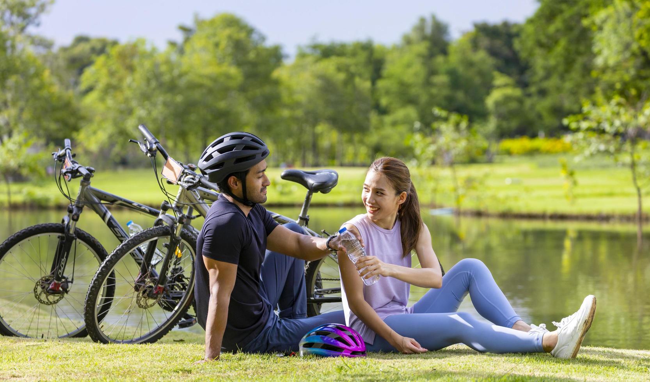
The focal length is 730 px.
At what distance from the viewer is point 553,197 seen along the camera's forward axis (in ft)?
70.0

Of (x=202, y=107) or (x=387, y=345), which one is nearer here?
(x=387, y=345)

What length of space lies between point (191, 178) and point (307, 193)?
2.95 feet

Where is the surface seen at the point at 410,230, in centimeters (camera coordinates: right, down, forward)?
(47, 22, 402)

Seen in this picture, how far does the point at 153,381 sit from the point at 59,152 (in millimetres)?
2399

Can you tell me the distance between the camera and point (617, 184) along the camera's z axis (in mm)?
23688

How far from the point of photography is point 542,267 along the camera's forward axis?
10250mm

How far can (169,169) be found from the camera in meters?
4.77

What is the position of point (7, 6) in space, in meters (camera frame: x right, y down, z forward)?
(-16.01, -9.31, 36.69)

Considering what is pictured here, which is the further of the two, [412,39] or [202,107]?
[412,39]

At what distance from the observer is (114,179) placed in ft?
117

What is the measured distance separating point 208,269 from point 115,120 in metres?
39.4

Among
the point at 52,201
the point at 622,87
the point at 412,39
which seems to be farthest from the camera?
the point at 412,39

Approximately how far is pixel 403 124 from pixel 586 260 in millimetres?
51922

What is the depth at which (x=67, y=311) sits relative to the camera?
7.04 metres

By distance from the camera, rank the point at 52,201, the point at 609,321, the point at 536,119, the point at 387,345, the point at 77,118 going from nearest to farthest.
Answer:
the point at 387,345, the point at 609,321, the point at 52,201, the point at 77,118, the point at 536,119

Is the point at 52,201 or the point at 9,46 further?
the point at 9,46

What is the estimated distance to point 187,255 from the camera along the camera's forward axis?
491 centimetres

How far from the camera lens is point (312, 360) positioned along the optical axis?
11.9ft

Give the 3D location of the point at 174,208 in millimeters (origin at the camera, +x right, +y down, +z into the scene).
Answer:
(-989, 117, 4777)

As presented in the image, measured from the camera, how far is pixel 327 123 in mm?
51125

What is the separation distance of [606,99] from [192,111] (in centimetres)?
2059

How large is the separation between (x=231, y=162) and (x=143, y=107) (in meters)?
36.0
